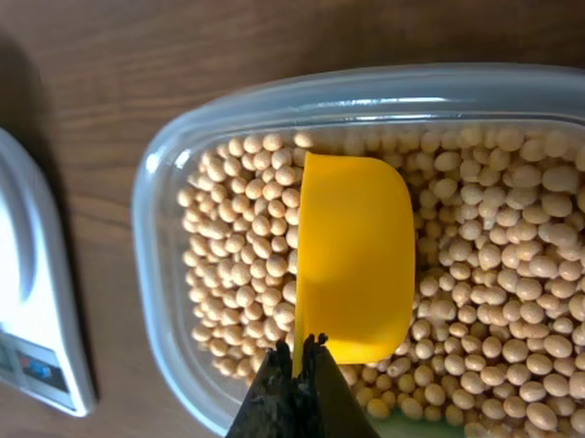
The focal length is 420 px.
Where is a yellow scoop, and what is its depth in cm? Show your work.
Position in the image: (356, 260)
Endpoints: (352, 363), (361, 158)
Span in pixels = √((361 - 352)² + (363 - 158)²) = 205 px
True span ≈ 5.7 cm
Depth = focal length × true span / span in pixels = 420 × 5.7 / 205 = 11.7 cm
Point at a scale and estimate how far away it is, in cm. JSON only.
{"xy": [12, 299], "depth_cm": 29.1}
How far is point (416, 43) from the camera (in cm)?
15.9
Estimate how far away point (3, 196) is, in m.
0.263
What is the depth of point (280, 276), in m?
0.145
